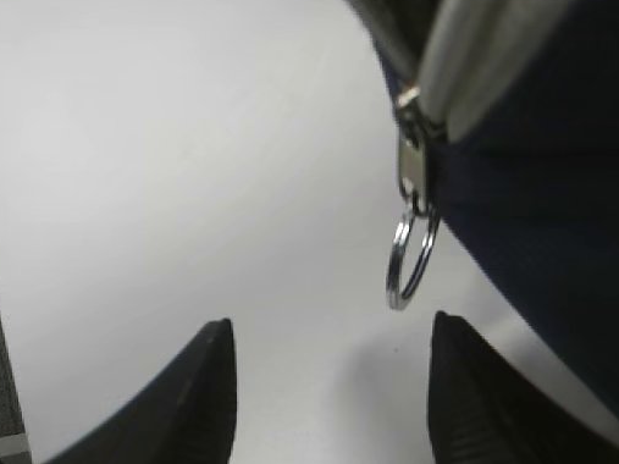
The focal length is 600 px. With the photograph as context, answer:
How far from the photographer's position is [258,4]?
24.9cm

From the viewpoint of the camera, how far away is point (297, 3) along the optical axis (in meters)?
0.243

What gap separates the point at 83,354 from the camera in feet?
0.676

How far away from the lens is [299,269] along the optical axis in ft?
0.641

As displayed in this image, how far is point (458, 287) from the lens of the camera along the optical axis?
177 millimetres

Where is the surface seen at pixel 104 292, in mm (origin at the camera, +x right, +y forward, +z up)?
(-72, 214, -21)

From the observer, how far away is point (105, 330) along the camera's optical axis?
0.680 feet

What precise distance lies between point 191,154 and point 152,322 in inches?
2.56

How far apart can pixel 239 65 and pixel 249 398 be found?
12.9 cm

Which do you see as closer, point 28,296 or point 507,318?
point 507,318

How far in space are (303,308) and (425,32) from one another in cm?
12.1

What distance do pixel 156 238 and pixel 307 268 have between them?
59 millimetres

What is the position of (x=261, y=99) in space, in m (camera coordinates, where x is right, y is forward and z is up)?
(-0.018, 0.228, 0.050)

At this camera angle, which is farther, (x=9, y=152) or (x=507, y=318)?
(x=9, y=152)

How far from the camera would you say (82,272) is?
0.722 feet

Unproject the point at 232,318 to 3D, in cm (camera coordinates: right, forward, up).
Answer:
(-2.5, 19.5, -2.8)

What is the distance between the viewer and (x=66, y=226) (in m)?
0.231

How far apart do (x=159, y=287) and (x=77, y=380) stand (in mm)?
39

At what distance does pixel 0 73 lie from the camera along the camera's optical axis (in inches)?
10.97
